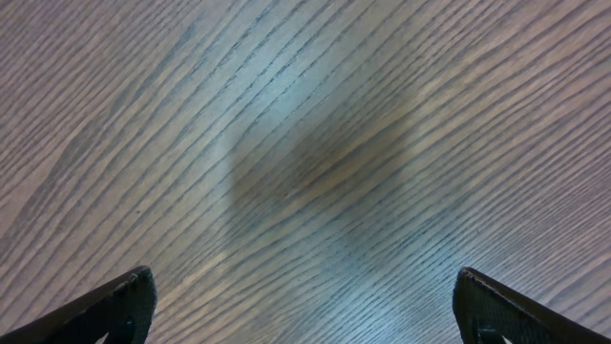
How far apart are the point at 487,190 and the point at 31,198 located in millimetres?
303

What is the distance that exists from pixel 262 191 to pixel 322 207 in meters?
0.041

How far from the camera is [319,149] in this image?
0.645 feet

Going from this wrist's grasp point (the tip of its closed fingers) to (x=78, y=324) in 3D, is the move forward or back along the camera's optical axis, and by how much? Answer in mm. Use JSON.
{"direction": "back", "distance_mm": 31}

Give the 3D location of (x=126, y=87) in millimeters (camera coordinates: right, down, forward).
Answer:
(-111, -52, 194)

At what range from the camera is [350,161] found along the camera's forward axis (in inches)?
7.78

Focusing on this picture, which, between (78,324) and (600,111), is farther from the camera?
(600,111)

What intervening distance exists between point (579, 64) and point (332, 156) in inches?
6.19

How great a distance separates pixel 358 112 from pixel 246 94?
0.070 meters

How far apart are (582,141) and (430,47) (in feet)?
0.373

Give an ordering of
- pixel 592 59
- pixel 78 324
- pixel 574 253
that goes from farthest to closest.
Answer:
1. pixel 574 253
2. pixel 592 59
3. pixel 78 324

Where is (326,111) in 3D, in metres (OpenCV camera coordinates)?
(0.015, -0.037, 0.192)

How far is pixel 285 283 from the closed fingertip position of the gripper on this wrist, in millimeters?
127

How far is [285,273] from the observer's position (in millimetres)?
212

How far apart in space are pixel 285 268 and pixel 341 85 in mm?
126

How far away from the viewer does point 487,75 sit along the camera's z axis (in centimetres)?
18.6

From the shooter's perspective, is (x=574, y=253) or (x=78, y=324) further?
(x=574, y=253)

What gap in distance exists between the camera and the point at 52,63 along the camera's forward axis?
0.631 ft

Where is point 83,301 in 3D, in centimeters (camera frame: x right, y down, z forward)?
(-4.9, 2.9, 6.9)

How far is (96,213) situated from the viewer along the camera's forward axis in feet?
0.684

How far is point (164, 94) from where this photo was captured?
19.4 cm

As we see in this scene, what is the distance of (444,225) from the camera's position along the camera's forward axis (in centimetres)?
20.3

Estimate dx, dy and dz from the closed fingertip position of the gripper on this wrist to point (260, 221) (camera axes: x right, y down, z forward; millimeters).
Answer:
(-28, -1, 111)

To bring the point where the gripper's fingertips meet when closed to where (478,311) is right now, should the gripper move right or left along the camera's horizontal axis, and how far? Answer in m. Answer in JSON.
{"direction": "right", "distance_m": 0.047}

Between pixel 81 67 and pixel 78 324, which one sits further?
pixel 81 67

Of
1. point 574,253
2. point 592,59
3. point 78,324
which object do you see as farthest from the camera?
point 574,253

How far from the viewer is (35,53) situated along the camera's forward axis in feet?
0.629
